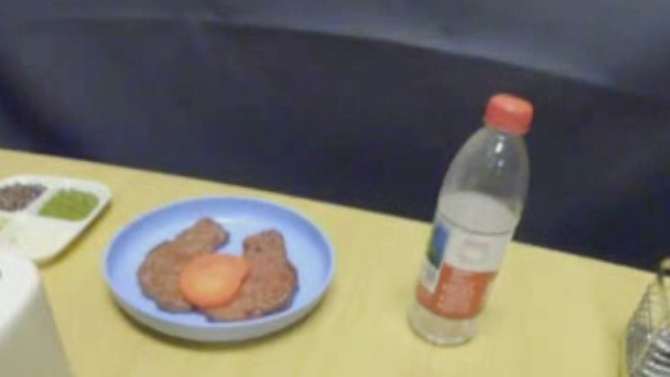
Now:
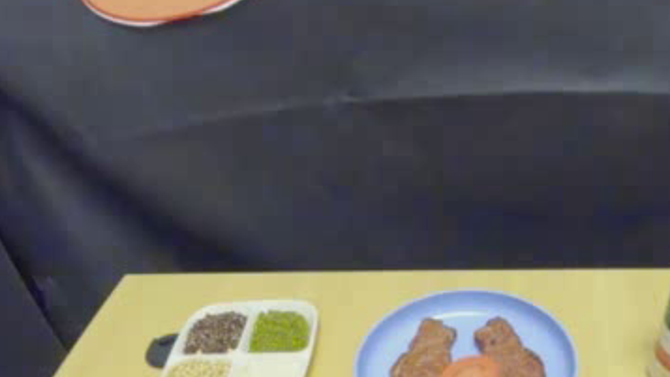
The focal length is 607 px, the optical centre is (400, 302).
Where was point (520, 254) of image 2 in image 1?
[335, 191]
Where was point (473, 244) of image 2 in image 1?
[293, 184]
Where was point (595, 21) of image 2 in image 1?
out of view
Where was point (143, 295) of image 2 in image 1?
out of view
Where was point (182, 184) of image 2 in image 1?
[45, 76]
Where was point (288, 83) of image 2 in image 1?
out of view
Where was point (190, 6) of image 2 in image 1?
out of view
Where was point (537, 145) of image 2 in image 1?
[377, 94]
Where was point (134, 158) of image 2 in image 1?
[13, 44]
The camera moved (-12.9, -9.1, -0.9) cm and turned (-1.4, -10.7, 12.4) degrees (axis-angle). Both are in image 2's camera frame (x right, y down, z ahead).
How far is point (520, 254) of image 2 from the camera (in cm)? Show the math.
In image 1: (335, 191)
Lens distortion: too large to triangulate
Depth ≈ 80.0 cm
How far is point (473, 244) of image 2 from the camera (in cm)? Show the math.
In image 1: (293, 184)
Lens distortion: too large to triangulate
Depth ≈ 79.6 cm
